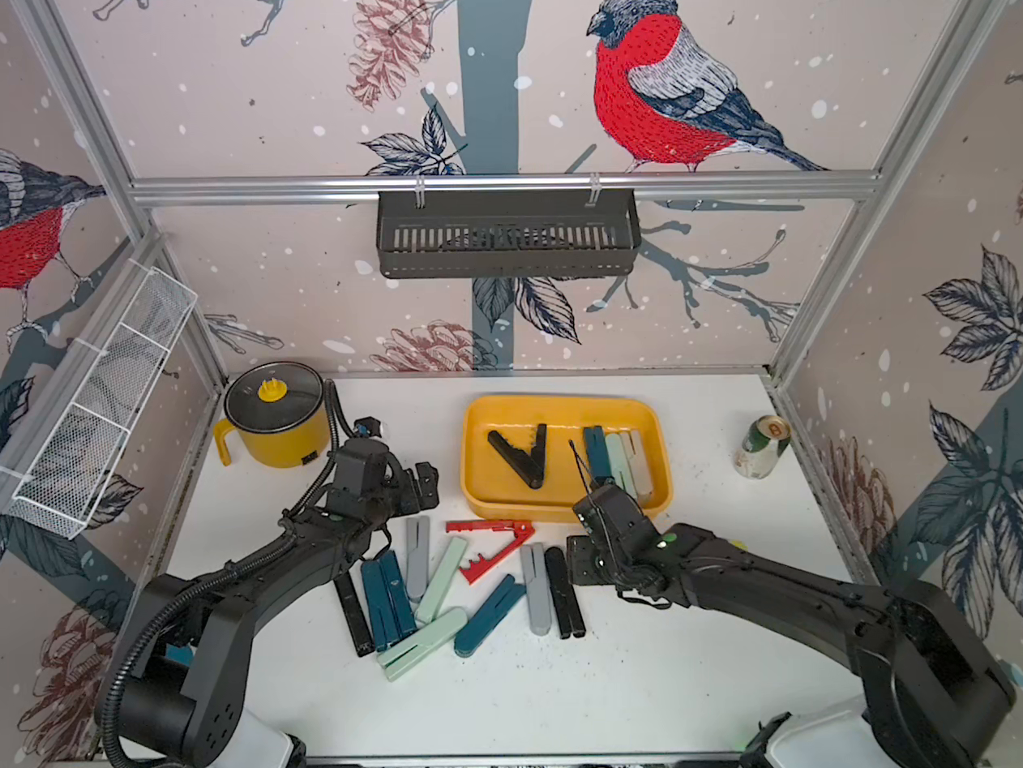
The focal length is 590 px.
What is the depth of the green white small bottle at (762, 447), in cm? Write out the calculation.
Actual size ≈ 12.2 cm
Edges: (746, 478), (777, 416)
Size in the image = sqrt((777 - 746)^2 + (478 - 416)^2) = 69 px
Distance = focal length * actual size / size in the image = 590 * 12.2 / 69 = 104.3 cm
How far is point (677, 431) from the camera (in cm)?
110.6
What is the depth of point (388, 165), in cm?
95.0
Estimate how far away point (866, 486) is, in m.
1.00
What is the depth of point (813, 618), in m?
0.49
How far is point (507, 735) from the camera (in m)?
0.80
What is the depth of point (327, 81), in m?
0.86
